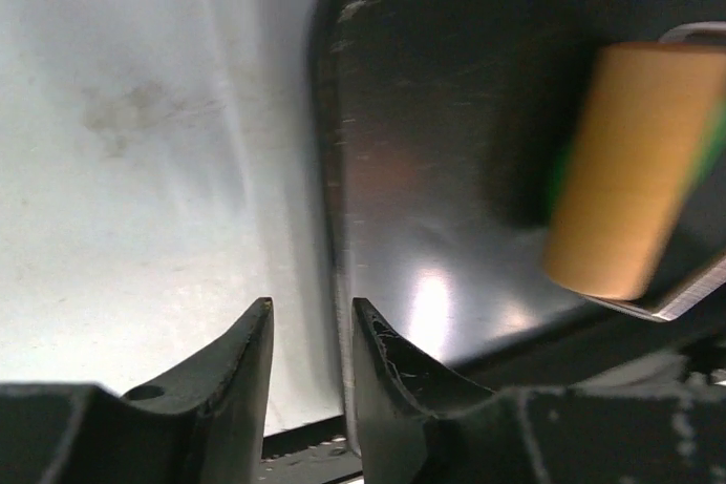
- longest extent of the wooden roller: 9.6 cm
